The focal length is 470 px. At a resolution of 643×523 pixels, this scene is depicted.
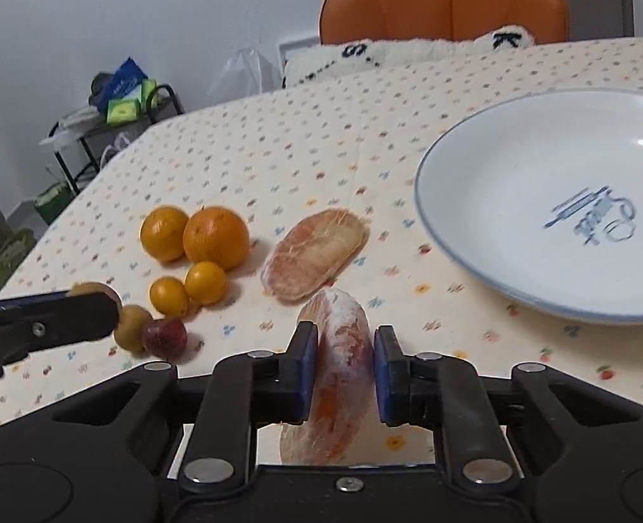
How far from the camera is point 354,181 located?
34.3 cm

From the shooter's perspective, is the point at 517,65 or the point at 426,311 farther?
the point at 517,65

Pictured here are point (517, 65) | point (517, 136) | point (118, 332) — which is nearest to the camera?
point (118, 332)

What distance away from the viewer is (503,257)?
23.4 centimetres

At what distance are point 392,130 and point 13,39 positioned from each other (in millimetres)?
2337

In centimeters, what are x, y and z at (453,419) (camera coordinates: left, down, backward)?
(-2.1, 2.7, -7.4)

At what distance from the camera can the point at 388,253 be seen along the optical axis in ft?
0.889

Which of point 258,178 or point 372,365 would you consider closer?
point 372,365

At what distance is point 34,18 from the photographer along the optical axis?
5.644 ft

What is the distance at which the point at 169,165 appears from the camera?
0.473m

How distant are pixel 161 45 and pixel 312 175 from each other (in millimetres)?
1755

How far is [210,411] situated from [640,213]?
25.0 centimetres

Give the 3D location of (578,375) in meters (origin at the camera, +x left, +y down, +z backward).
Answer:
(-0.106, 0.050, -0.175)

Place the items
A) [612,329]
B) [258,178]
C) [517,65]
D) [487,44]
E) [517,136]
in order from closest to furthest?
1. [612,329]
2. [517,136]
3. [258,178]
4. [517,65]
5. [487,44]

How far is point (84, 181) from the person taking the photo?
2.093 m

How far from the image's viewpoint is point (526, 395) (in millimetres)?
81

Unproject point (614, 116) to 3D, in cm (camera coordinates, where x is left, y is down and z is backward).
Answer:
(-19.4, -9.3, -26.1)

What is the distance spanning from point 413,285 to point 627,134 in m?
0.178

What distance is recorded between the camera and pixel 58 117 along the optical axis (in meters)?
2.072

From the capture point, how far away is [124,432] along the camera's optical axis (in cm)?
6.7

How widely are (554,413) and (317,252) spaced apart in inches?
8.05

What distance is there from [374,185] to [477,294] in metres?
0.130

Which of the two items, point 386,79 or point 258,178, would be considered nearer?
point 258,178
